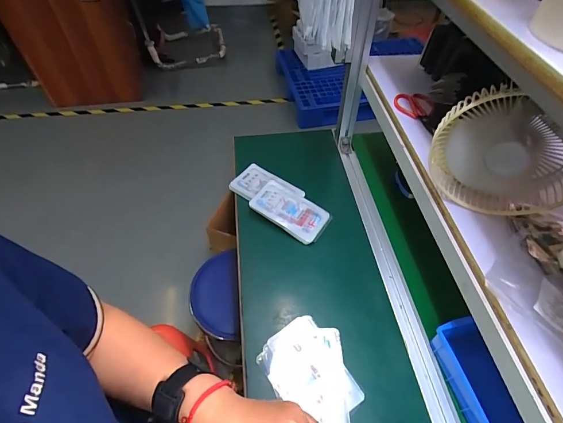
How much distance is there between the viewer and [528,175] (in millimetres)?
477

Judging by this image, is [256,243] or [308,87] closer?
[256,243]

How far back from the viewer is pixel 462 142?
469 mm

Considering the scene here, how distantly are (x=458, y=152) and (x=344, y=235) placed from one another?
13.65 inches

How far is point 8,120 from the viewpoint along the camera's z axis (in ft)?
6.845

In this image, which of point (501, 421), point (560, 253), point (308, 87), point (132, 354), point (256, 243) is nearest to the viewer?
point (132, 354)

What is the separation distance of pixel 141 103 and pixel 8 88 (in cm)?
89.4

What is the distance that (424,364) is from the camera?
0.599 meters

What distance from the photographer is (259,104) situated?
2222mm

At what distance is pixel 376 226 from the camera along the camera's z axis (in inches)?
30.66

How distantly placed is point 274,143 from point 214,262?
43.0cm

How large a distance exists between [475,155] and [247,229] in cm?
48.2

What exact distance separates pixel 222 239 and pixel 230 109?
1.226 metres

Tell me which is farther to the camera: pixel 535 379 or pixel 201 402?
pixel 535 379

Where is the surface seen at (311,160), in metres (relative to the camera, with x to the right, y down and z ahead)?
(0.087, -0.148, 0.954)

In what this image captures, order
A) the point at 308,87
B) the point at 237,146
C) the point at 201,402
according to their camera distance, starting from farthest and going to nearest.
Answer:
the point at 308,87
the point at 237,146
the point at 201,402

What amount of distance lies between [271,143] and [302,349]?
0.570 m

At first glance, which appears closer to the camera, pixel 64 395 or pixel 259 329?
pixel 64 395

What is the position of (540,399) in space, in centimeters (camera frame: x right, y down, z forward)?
(28.7, 20.8, 36.2)

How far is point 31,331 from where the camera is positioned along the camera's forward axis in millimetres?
233

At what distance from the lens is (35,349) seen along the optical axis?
0.756 ft

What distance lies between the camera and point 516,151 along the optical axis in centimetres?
42.1

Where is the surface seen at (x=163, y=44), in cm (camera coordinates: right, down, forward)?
(-80.6, -114.3, 230.0)
